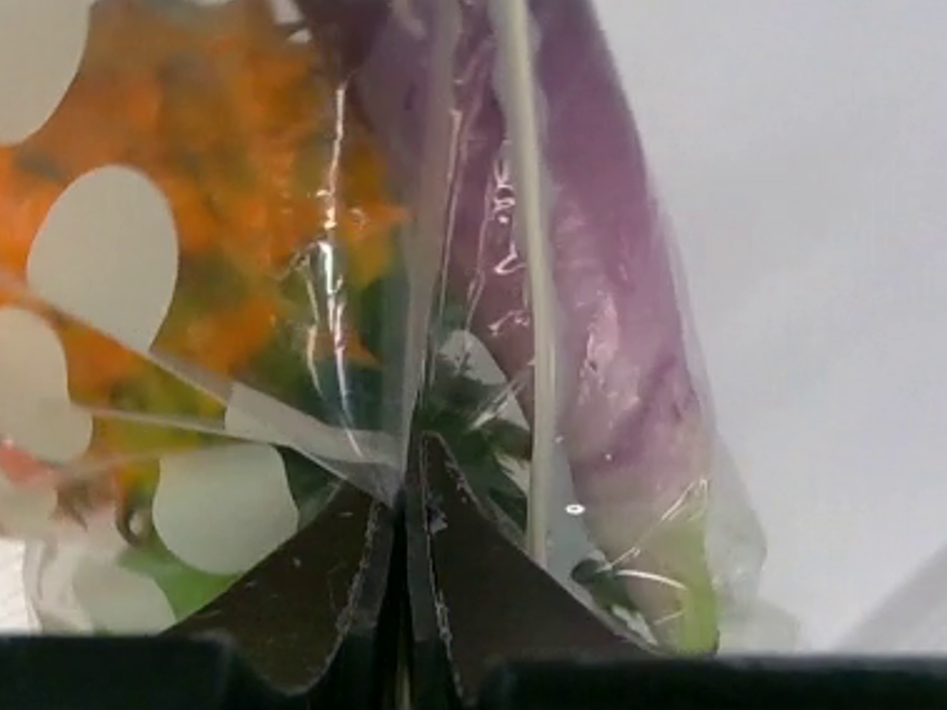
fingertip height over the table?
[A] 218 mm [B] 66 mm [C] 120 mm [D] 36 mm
A
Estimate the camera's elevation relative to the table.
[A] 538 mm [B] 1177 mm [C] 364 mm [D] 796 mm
C
